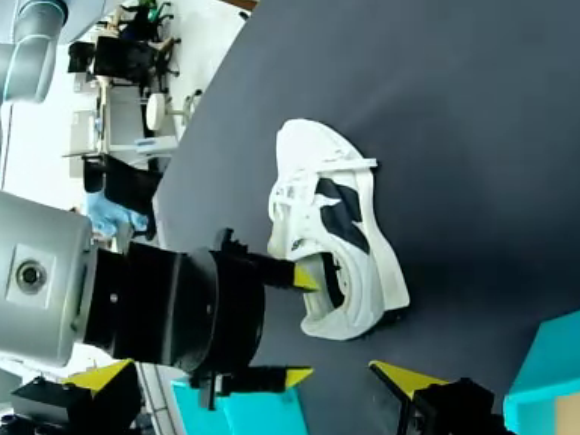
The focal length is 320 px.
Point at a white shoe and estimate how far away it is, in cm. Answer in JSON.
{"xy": [320, 201], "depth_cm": 34.3}
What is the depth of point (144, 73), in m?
3.04
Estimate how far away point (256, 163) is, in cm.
57.3
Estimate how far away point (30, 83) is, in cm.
42.8
